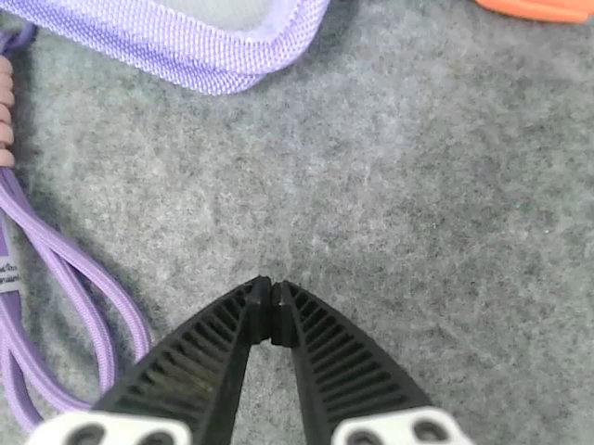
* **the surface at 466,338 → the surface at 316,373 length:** 6.3 cm
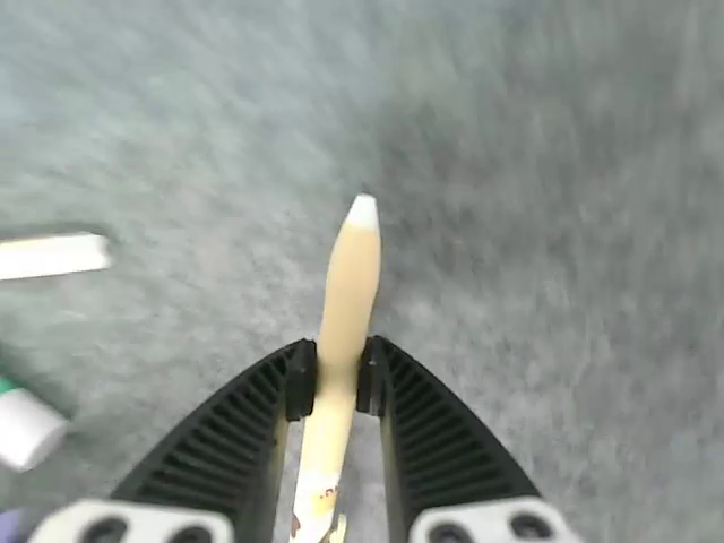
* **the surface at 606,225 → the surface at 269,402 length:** 10.7 cm
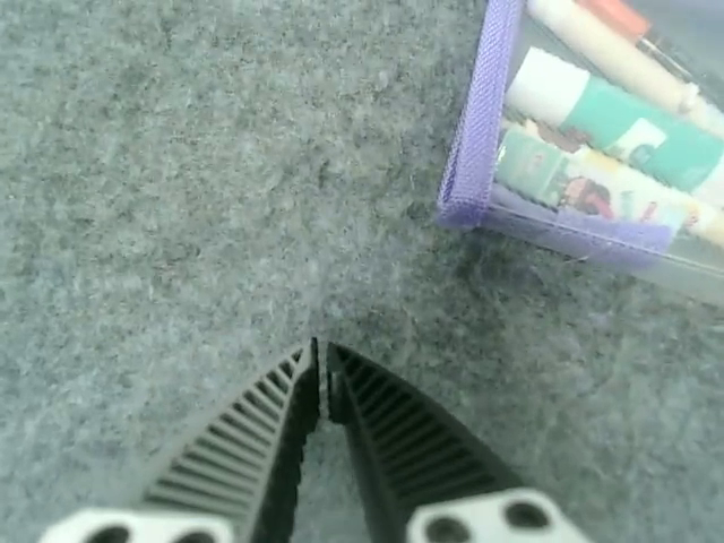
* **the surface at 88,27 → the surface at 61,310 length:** 9.6 cm
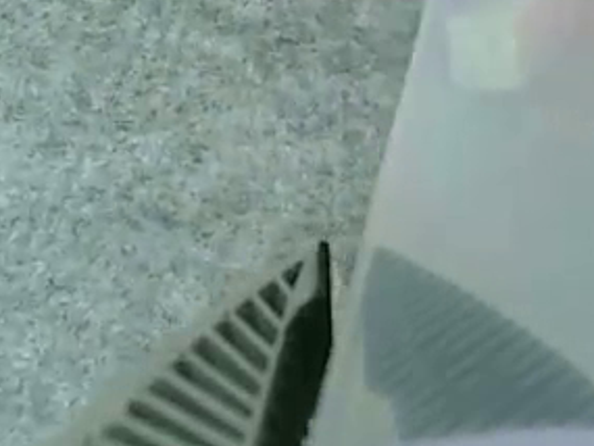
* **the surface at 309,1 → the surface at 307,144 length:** 3.7 cm
